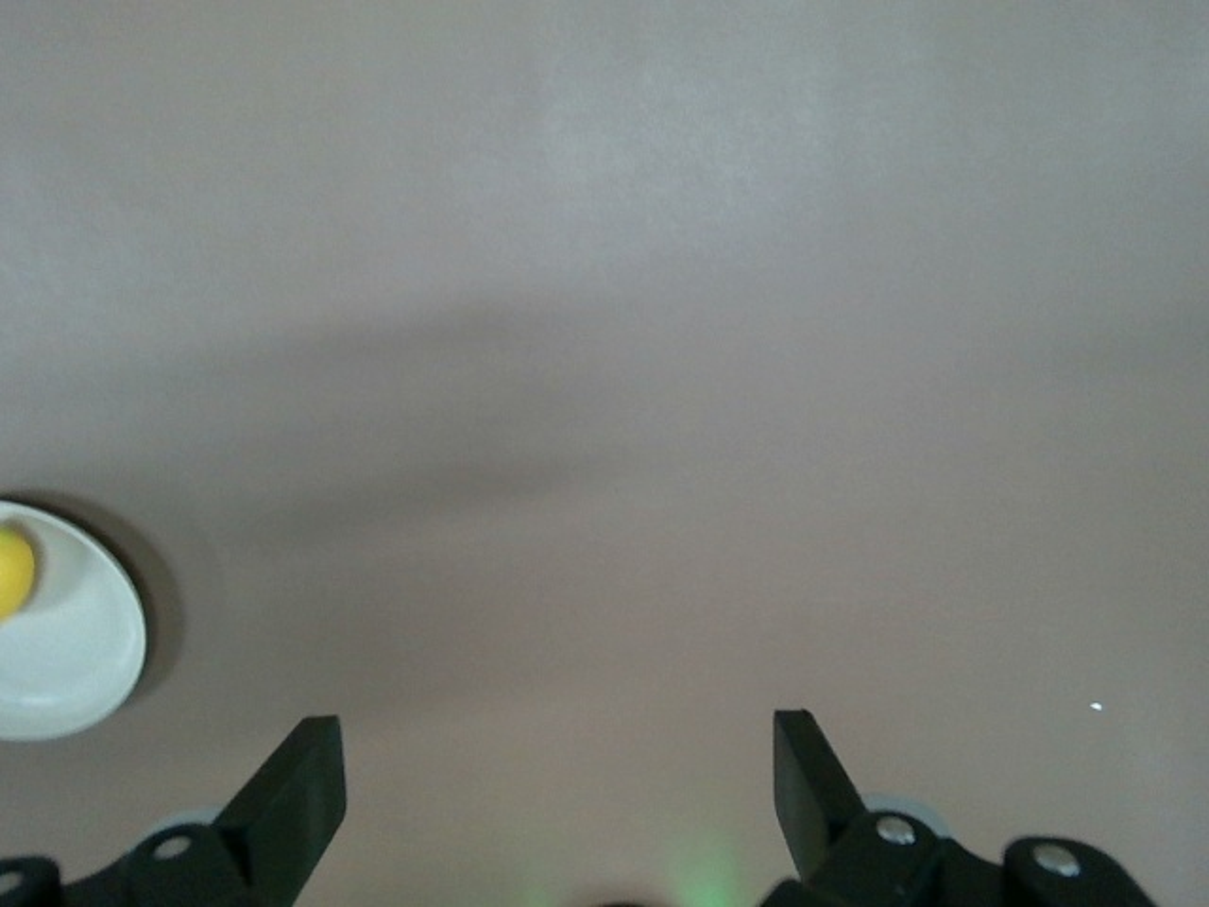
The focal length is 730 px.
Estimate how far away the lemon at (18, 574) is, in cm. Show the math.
Physical size ≈ 5.9 cm
Opposite edges: (18, 531), (18, 611)
Apparent size = 611 − 531 = 80 px
Distance = focal length × physical size ÷ apparent size = 730 × 5.9 ÷ 80 = 53.8 cm
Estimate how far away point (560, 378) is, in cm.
55.0
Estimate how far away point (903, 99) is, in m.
0.509
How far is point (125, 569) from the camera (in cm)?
57.1
